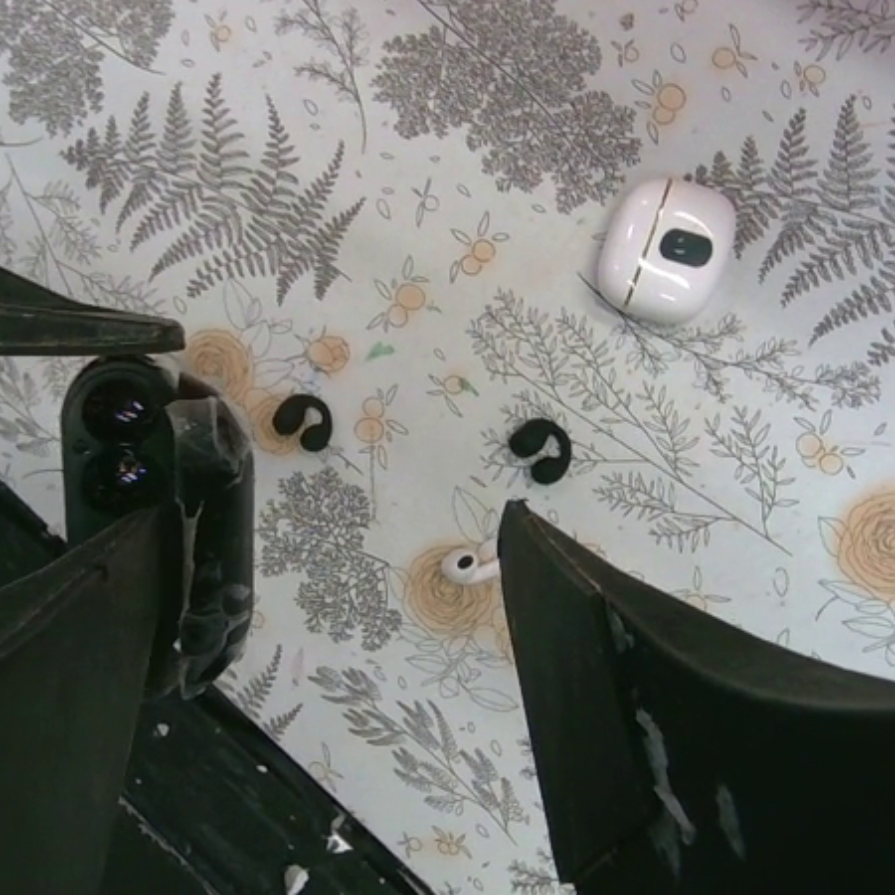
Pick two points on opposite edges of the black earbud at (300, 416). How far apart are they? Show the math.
Real span ≈ 2.5 cm
Edge pixels: (281, 405), (330, 435)
Span in pixels = √((330 − 281)² + (435 − 405)²) = 57 px
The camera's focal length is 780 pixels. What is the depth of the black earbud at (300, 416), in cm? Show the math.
Depth = focal length × real span / span in pixels = 780 × 2.5 / 57 = 34.2 cm
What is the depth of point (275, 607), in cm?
35.7
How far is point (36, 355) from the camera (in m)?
0.15
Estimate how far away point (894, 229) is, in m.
0.29
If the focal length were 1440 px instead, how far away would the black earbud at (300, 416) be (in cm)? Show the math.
Depth = focal length × real span / span in pixels = 1440 × 2.5 / 57 = 63.2 cm
